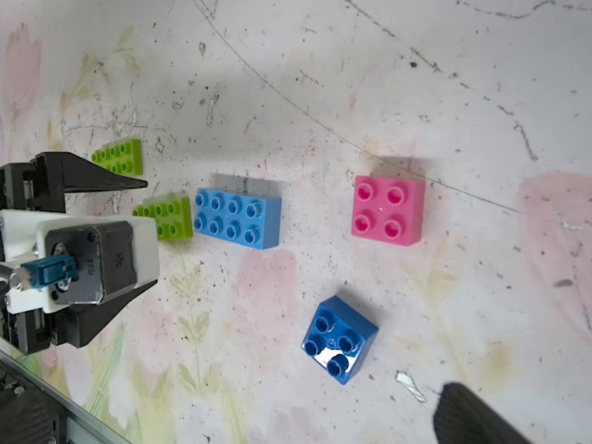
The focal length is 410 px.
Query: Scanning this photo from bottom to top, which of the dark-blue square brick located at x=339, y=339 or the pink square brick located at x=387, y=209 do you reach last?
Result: The pink square brick.
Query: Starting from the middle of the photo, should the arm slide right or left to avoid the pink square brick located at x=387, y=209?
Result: Left.
